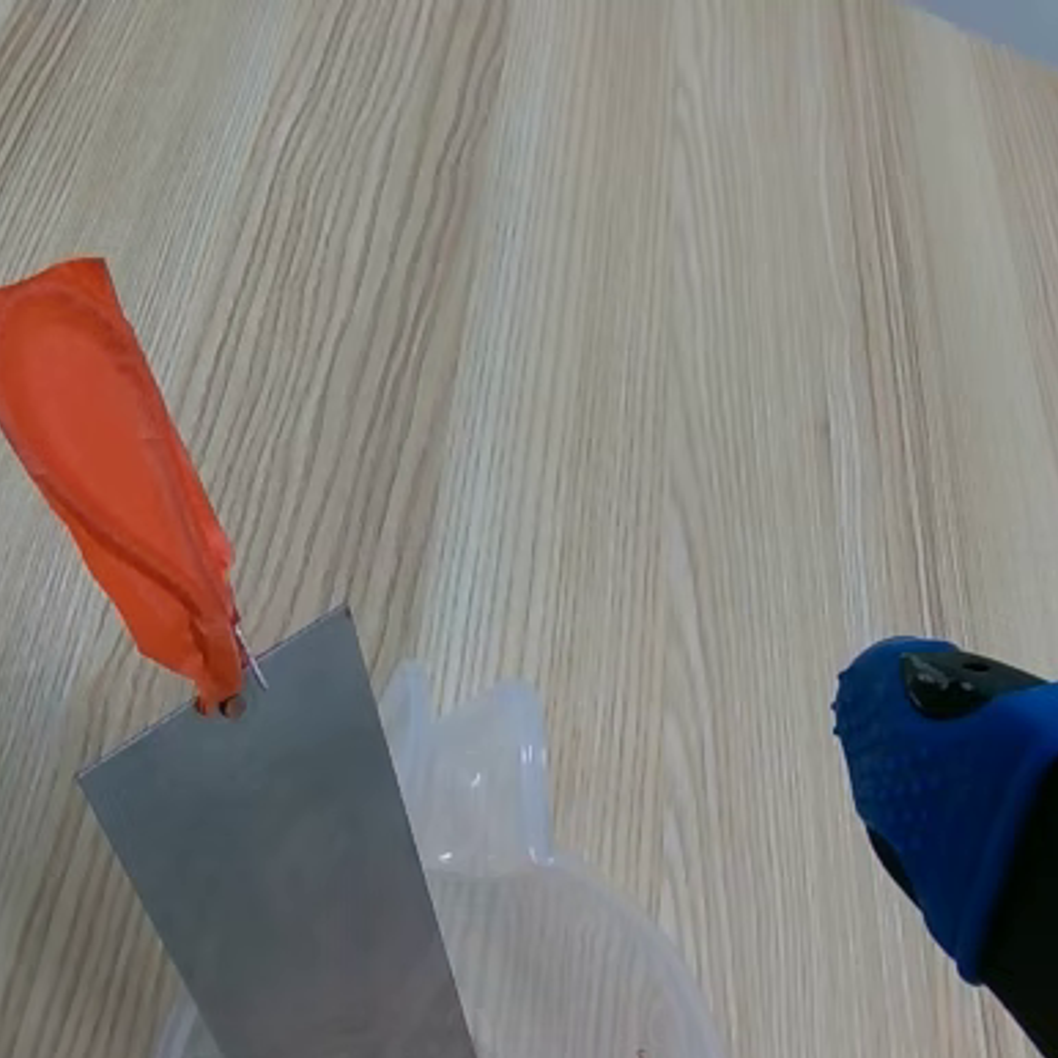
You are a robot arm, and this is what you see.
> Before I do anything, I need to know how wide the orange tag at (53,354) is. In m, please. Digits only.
0.016
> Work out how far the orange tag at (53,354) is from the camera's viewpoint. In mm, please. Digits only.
117
